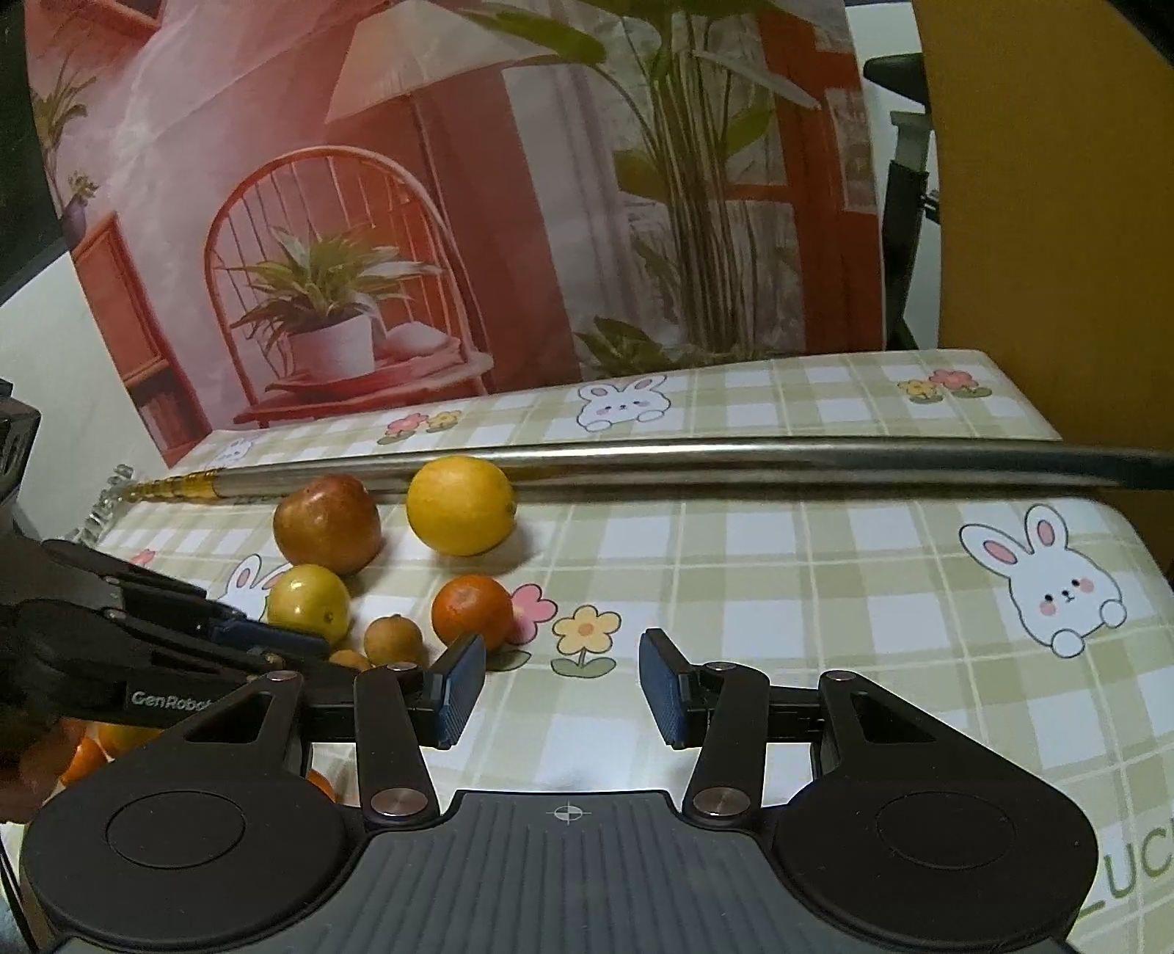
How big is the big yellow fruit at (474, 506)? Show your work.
Actual size ~ 6.0 cm
Endpoints: (406, 506), (515, 506)
Size in pixels = 515 - 406 = 109 px
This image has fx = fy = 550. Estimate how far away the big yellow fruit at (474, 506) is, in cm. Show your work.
Depth = focal length * actual size / size in pixels = 550 * 6.0 / 109 = 30.3 cm
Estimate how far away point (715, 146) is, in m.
0.471
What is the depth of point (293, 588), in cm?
25.4
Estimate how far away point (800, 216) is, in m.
0.497
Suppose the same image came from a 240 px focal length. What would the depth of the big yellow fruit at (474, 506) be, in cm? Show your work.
Depth = focal length * actual size / size in pixels = 240 * 6.0 / 109 = 13.2 cm
